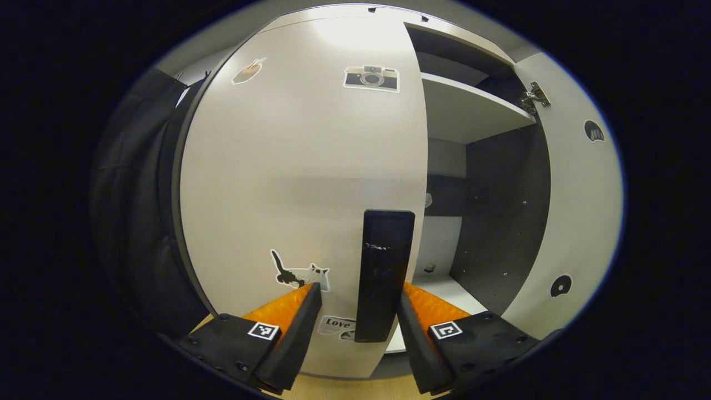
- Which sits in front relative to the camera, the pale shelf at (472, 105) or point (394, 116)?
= point (394, 116)
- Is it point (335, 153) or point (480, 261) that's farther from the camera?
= point (480, 261)
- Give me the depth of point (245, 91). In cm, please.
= 12.4
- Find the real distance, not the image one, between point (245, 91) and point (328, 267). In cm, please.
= 21.5
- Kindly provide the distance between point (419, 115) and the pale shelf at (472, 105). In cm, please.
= 17.8
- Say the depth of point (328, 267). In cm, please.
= 13.9
